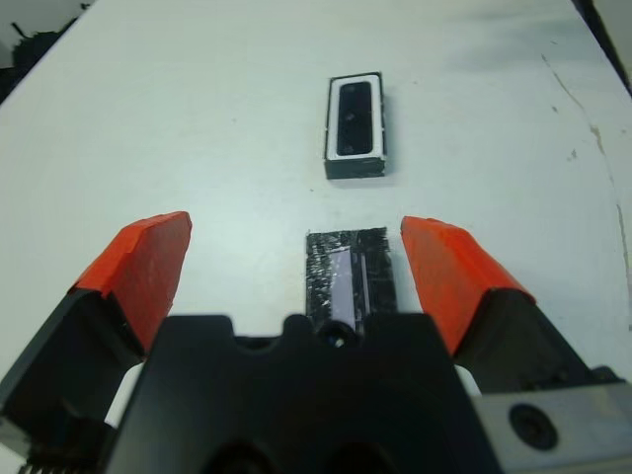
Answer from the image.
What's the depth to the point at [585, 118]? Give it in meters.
Approx. 0.232 m
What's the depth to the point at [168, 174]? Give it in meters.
Approx. 0.297 m
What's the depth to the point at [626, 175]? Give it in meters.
Approx. 0.203 m
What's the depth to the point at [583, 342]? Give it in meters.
Approx. 0.163 m
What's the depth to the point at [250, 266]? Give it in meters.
Approx. 0.230 m
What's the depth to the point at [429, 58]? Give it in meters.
Approx. 0.304 m
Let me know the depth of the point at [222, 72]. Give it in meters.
Approx. 0.364 m
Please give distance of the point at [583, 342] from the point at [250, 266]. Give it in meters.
Approx. 0.211 m
